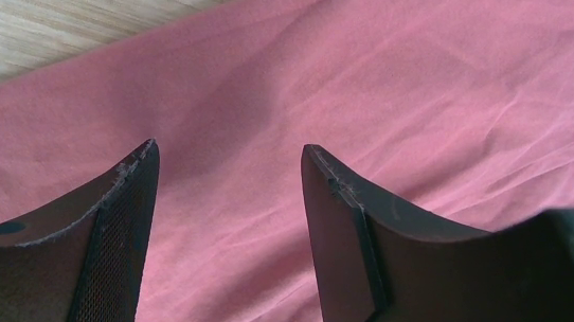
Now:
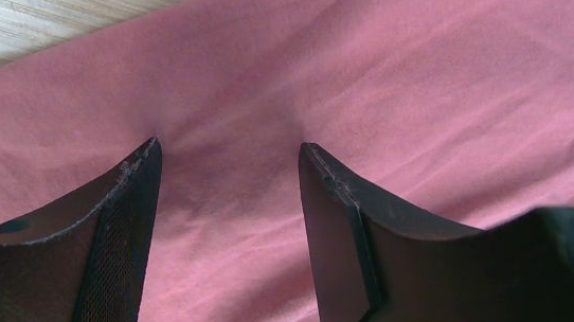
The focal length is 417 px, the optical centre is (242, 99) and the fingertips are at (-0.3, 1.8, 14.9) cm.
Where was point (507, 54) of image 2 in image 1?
[434, 66]
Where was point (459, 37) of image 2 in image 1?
[396, 53]
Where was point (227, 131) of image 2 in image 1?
[208, 139]
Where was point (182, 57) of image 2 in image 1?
[167, 69]
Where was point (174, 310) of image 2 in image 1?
[158, 312]
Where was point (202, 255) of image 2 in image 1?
[185, 257]
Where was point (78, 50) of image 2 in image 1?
[74, 63]
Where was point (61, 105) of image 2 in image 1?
[56, 116]
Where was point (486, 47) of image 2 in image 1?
[417, 60]
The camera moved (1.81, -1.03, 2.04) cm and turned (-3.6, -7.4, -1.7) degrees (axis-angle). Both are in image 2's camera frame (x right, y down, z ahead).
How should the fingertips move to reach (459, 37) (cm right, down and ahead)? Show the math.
In image 1: (396, 53)
Lens distortion: small
Without the rotation = (396, 53) rotated by (3.6, 7.4, 1.7) degrees = (464, 28)
Disparity in y = 28 - 37 = -9 px, too small to triangulate
Depth ≈ 16.0 cm
Right of the camera = (x - centre x) · depth / focal length = (459 - 242) · 16.0 / 417 = 8.3 cm
Down from the camera = (y - centre y) · depth / focal length = (37 - 99) · 16.0 / 417 = -2.4 cm
Offset = (right, down, depth) - fingertips = (8.3, -2.4, 16.0) - (-0.3, 1.8, 14.9) = (8.6, -4.2, 1.1) cm
If I closed now, would that point be between the fingertips? no
